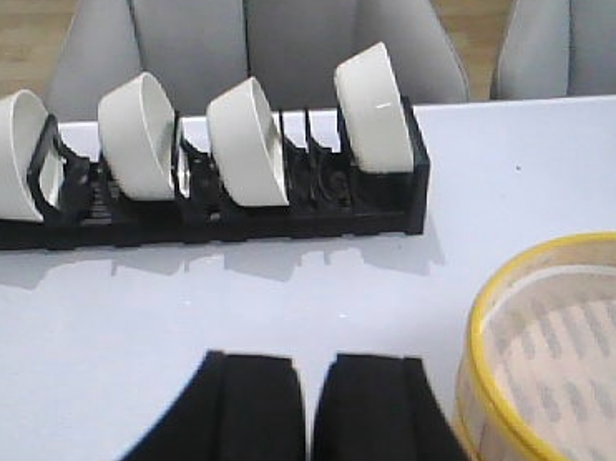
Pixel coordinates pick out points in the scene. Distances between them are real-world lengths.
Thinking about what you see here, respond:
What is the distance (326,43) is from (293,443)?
92.9 cm

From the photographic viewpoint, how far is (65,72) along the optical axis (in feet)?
2.970

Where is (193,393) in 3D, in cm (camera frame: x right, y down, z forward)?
(-1.4, 2.0, 10.1)

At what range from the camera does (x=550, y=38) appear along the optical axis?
99.7cm

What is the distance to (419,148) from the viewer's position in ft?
2.301

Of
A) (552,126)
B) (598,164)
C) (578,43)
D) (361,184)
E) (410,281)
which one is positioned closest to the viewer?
(410,281)

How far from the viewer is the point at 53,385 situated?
0.601 m

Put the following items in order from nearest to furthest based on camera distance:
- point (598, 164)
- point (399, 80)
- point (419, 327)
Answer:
point (419, 327) < point (598, 164) < point (399, 80)

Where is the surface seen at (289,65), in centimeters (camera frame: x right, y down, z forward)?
(-2.3, -20.4, 100.6)

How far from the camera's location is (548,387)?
1.534ft

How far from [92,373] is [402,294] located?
9.99 inches

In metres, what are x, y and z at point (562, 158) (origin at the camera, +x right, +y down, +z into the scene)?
(0.259, -0.074, 0.830)

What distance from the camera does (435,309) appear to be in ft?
2.164

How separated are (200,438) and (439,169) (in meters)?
0.743

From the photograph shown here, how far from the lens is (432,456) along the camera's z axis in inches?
3.59

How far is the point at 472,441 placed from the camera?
45.5 centimetres

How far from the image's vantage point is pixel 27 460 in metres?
0.551

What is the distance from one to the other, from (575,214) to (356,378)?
27.33 inches

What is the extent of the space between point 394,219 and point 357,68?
138 mm

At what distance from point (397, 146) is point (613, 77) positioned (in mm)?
518

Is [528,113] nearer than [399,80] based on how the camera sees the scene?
Yes

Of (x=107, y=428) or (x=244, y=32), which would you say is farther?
(x=244, y=32)
